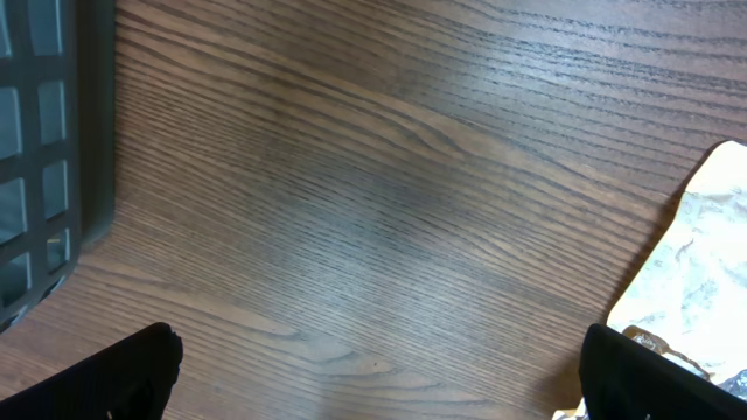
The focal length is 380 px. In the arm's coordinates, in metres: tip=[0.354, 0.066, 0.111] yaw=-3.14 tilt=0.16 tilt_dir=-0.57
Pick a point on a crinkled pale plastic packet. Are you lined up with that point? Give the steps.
Crinkled pale plastic packet: at (681, 305)
Where the gripper would land: (401, 197)
Error right in the image ~ 0.146 m
Error up in the image ~ -0.046 m
Image right, in the arm's axes = (cos(yaw), sin(yaw)) = (cos(-3.14), sin(-3.14)) = (-1.000, -0.002)
Image up, in the arm's axes = (-sin(yaw), cos(yaw)) = (0.002, -1.000)
Move = error right * image right + error up * image up = 0.146 * (-1.000, -0.002) + (-0.046) * (0.002, -1.000) = (-0.146, 0.046) m
Goal = tip + move = (0.354, 0.066) + (-0.146, 0.046) = (0.208, 0.112) m
Distance to move = sqrt((-0.146)**2 + 0.046**2) = 0.153 m
Lined up (within 0.02 m)? 0.153 >= 0.02, so no
